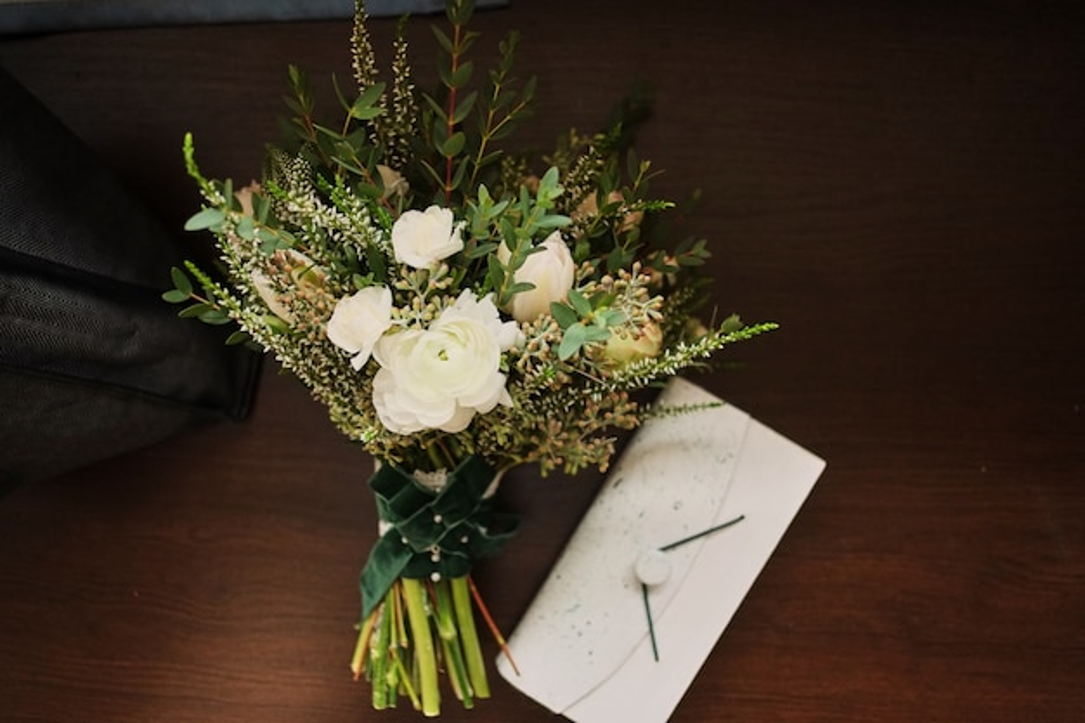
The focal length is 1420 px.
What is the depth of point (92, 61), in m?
1.06
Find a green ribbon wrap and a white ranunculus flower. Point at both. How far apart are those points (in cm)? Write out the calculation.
Green ribbon wrap: at (432, 527), depth ≈ 91.0 cm
White ranunculus flower: at (444, 368), depth ≈ 74.0 cm
Difference in the image plane ≈ 10.5 cm
Depth difference = 91.0 − 74.0 = 17.0 cm
Straight-line distance = √(difference in the image plane² + depth difference²) = √(10.5² + 17.0²) = 20.0 cm
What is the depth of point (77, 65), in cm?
105.7
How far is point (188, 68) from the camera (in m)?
1.05
